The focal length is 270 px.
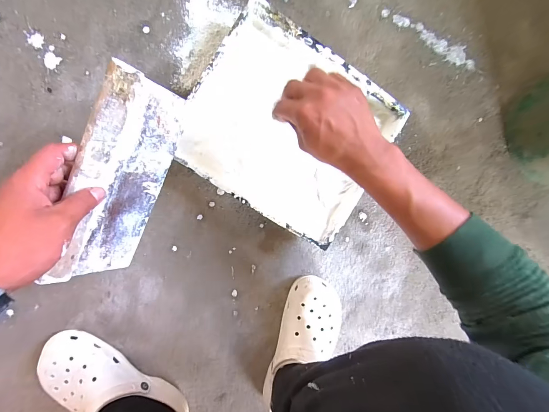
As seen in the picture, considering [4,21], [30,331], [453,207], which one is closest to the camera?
[453,207]

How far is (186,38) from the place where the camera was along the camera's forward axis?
464 millimetres

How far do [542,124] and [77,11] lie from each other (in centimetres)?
86.7

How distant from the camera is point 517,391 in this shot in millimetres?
137

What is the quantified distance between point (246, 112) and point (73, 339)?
48.7 cm

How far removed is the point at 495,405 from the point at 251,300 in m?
0.438

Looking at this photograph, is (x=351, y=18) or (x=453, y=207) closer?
(x=453, y=207)

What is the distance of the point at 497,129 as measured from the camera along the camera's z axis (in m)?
0.602

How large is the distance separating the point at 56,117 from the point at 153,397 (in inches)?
20.08

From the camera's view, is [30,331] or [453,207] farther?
[30,331]

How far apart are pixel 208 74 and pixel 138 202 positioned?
0.224m

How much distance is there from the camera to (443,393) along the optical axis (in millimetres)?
138

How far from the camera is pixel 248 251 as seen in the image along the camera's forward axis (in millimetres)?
522

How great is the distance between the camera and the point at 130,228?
1.162 feet

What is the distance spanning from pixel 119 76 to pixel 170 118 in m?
0.079

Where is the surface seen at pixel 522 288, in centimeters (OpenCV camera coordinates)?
(23.5, 7.8, 26.6)

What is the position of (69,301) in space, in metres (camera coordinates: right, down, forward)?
(-0.369, 0.172, 0.471)

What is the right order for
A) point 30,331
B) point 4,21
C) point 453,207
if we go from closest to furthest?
point 453,207 → point 4,21 → point 30,331

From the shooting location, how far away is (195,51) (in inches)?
18.49

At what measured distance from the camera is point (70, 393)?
44.1cm

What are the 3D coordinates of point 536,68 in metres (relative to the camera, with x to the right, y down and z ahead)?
(0.545, -0.288, 0.577)

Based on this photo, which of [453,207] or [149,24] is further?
[149,24]

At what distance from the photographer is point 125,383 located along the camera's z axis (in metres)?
0.447
